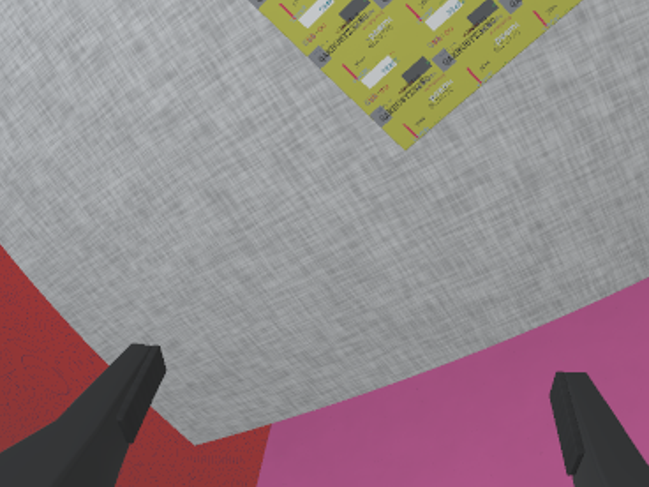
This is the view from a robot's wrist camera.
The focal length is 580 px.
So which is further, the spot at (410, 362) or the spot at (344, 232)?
the spot at (410, 362)
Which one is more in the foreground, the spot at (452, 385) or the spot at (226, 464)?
the spot at (452, 385)
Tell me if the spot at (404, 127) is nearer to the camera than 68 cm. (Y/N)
Y
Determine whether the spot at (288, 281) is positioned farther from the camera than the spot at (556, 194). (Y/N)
Y
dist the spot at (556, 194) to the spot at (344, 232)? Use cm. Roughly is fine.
~19 cm
